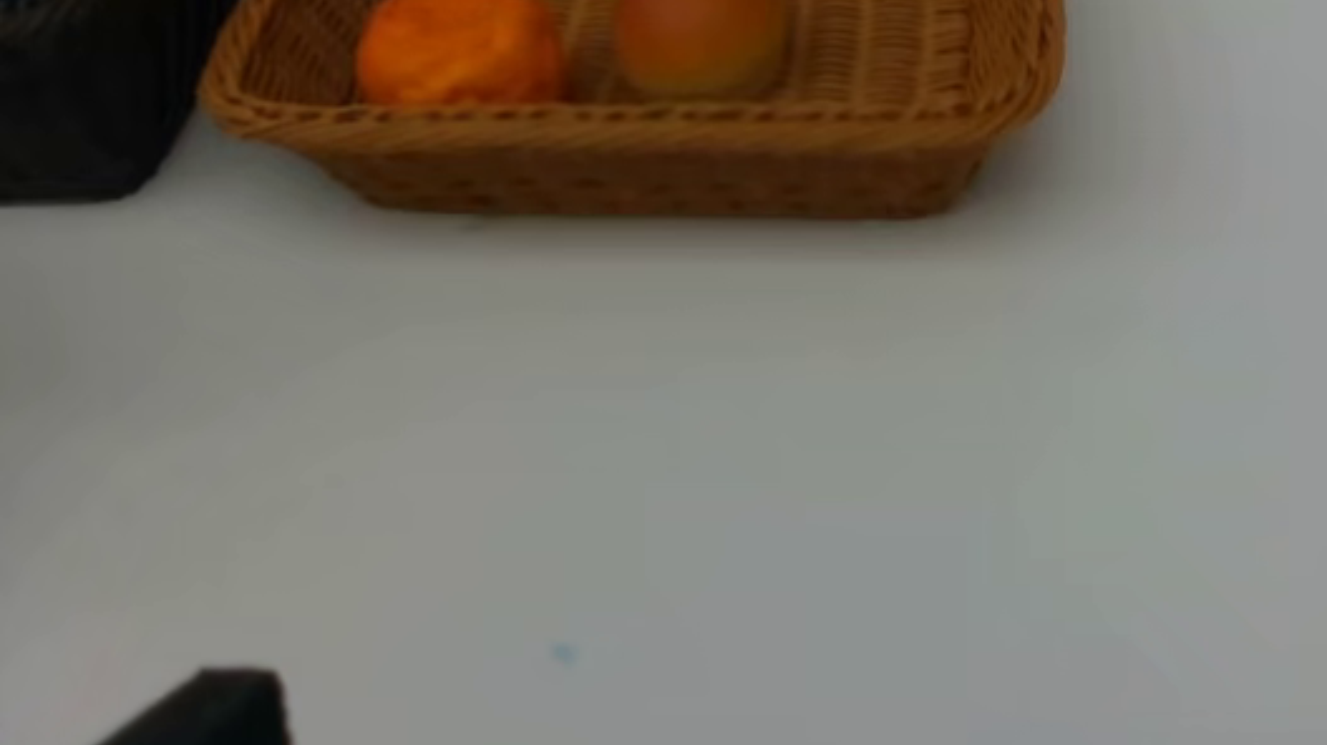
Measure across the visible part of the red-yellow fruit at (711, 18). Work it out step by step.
Physical span: about 6.3 cm
Edge pixels: (615, 18), (784, 18)
Span in pixels = 784 - 615 = 169 px
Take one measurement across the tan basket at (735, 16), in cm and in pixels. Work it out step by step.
Physical span: about 29.0 cm
Edge pixels: (235, 16), (1061, 16)
Span in pixels = 1061 - 235 = 826 px
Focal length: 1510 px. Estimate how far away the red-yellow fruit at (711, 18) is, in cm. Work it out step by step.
Depth = focal length * physical span / span in pixels = 1510 * 6.3 / 169 = 56.3 cm
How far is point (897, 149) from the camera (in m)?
0.49
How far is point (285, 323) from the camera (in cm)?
54.4
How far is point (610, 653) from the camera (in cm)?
43.7
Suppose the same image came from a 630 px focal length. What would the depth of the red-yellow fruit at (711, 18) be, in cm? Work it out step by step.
Depth = focal length * physical span / span in pixels = 630 * 6.3 / 169 = 23.5 cm
